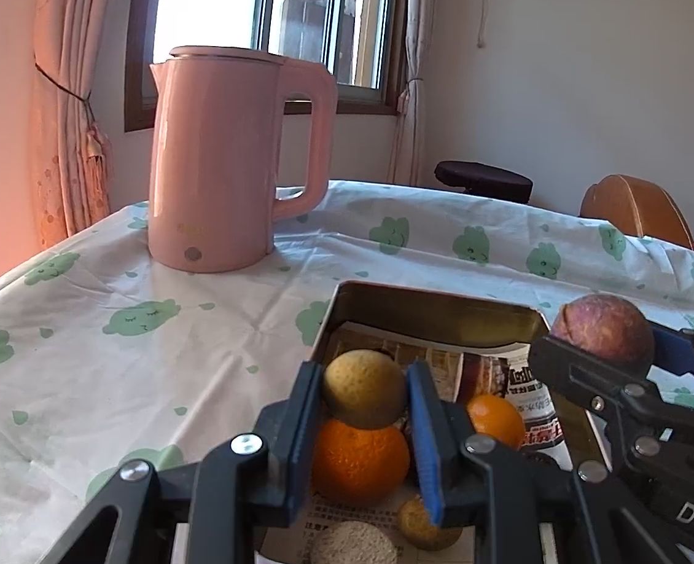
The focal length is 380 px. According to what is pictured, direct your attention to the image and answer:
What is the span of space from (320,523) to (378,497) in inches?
1.19

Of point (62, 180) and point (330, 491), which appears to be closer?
point (330, 491)

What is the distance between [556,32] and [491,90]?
0.651 m

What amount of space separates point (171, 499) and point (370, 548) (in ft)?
0.269

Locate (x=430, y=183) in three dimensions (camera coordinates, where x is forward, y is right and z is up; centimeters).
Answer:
(249.3, 57.2, 68.2)

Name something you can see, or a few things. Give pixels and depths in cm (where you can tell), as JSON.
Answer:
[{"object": "cloud-print tablecloth", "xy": [66, 338], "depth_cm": 22.6}, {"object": "open tin box", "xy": [436, 309], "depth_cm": 26.3}, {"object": "dark stool", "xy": [483, 179], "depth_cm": 192.5}, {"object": "pink electric kettle", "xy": [228, 166], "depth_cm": 32.4}, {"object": "small yellow-brown fruit", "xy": [362, 387], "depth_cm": 10.8}, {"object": "small brown fruit", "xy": [424, 524]}]

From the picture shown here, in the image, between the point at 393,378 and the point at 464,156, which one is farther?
the point at 464,156

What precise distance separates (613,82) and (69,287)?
275.8 cm

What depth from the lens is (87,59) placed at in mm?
576

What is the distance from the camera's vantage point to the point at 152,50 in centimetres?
81.4

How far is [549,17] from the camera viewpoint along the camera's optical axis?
1749 millimetres

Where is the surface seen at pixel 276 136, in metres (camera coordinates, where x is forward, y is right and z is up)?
(0.345, -0.071, 0.142)

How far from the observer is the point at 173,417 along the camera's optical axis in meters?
0.192

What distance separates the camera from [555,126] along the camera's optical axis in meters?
2.044

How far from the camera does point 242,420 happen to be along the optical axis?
0.651 feet

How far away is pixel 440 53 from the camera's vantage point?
221.1 centimetres

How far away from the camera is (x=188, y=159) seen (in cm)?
31.0

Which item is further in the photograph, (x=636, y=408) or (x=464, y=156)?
(x=464, y=156)
